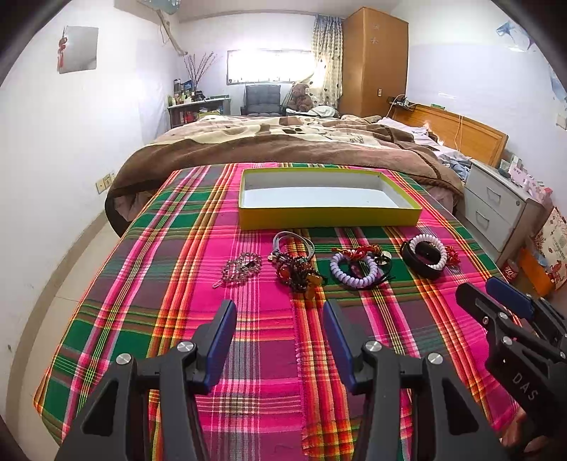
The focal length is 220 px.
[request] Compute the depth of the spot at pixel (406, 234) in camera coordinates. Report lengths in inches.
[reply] Depth: 11.3in.
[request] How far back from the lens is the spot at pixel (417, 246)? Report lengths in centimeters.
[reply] About 24.9cm from the camera.
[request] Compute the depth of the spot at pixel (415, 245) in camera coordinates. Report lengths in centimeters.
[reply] The spot at pixel (415, 245) sits about 24.4cm away.
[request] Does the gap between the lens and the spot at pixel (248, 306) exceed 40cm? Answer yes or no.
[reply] no
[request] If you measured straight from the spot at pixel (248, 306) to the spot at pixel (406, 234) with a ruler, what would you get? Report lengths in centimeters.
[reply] I get 24.9cm.
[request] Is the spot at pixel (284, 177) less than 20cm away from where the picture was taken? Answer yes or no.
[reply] no
